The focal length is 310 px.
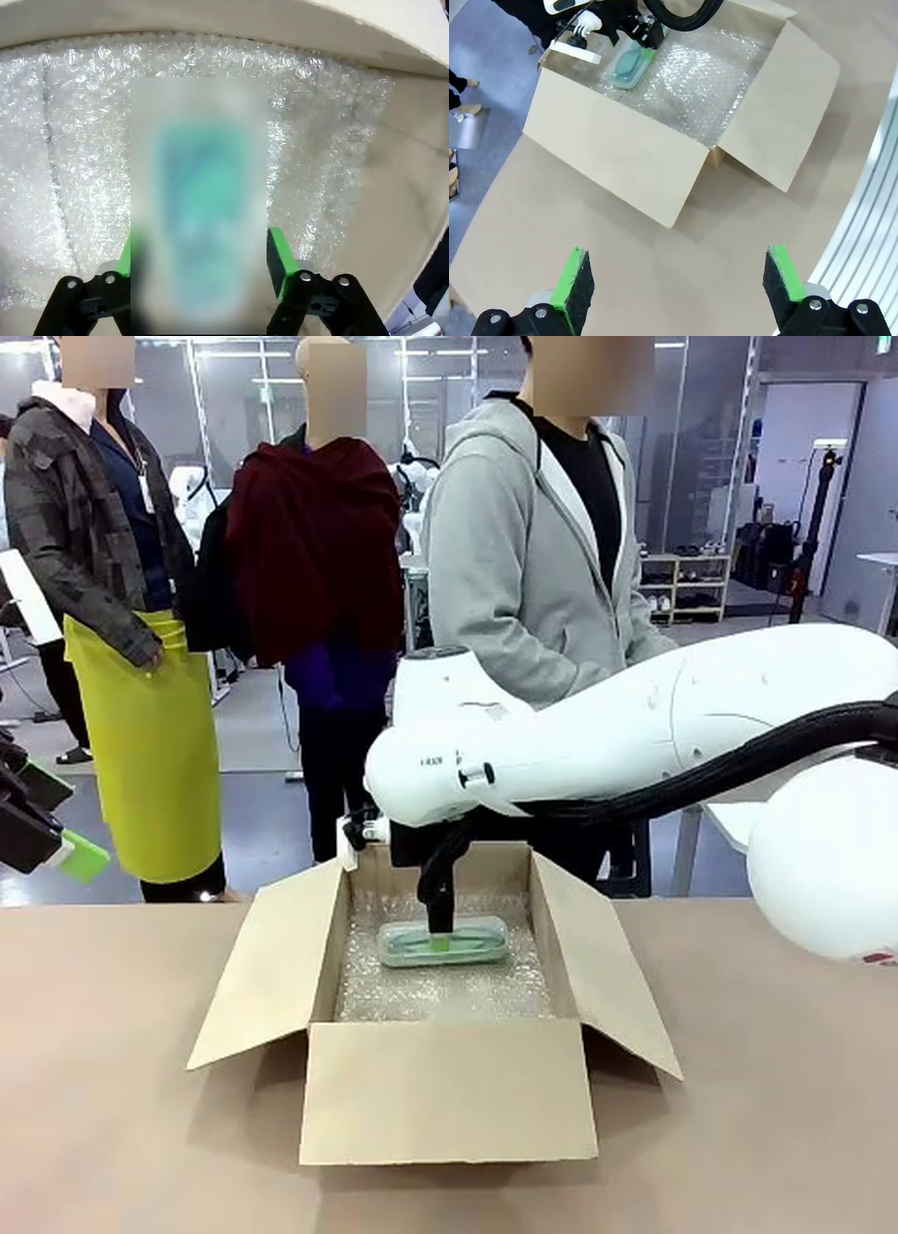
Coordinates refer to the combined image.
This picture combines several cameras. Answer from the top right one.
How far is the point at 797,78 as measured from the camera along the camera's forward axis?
42.9cm

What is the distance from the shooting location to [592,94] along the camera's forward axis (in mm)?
474

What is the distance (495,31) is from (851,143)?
2.649 m

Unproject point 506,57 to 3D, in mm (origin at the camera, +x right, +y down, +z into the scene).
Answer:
(-1220, -813, 1972)

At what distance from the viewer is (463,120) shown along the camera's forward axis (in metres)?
1.854

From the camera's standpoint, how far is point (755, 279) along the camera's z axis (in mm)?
446

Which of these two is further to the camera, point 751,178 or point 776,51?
point 751,178

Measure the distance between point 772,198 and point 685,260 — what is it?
0.166m

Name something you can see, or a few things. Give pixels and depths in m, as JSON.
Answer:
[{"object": "case", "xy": [632, 66], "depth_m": 0.557}, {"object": "box", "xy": [622, 152], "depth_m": 0.460}]

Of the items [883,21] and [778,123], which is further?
[883,21]

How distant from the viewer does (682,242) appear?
1.582 feet

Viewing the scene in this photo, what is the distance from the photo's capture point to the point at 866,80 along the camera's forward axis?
494 millimetres

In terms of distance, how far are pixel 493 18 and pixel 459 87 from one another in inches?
31.75

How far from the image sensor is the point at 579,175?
549mm

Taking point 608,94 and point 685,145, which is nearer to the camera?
point 685,145

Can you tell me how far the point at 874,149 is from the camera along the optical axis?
0.591 m

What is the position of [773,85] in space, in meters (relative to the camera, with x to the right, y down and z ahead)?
(0.144, -0.119, 0.420)

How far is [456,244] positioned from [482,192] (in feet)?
1.313
